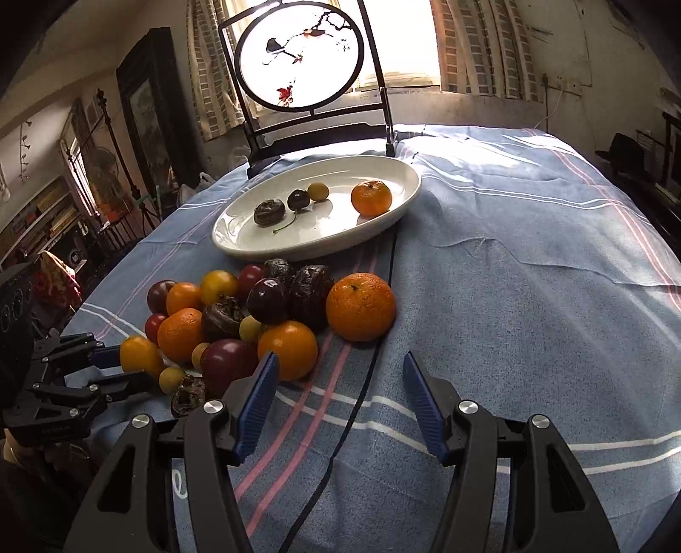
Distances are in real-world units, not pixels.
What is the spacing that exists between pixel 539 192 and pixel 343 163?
0.968ft

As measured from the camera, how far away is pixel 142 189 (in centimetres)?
157.0

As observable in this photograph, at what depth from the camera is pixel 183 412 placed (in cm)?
12.6

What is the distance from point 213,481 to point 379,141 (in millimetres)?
695

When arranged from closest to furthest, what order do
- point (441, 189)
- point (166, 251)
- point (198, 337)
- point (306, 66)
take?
1. point (198, 337)
2. point (441, 189)
3. point (166, 251)
4. point (306, 66)

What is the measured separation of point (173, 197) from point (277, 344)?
191.1cm

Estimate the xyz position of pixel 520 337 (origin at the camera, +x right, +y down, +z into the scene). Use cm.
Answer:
(10.7, 2.8, 13.0)

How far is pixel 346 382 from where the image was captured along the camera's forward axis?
0.145 meters

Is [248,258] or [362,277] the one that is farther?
[248,258]

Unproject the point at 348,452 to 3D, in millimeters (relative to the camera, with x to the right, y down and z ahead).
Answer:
(3, 75, 104)

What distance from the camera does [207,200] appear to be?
501 mm

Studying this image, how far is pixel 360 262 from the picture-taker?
225 mm

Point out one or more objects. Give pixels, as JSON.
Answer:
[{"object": "bright window", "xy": [404, 46]}, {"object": "round painted screen", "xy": [300, 55]}]

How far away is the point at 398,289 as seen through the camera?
7.26 inches

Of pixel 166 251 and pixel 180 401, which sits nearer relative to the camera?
pixel 180 401

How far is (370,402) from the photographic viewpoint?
127mm

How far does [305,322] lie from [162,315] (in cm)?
15.2

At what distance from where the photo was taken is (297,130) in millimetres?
1193
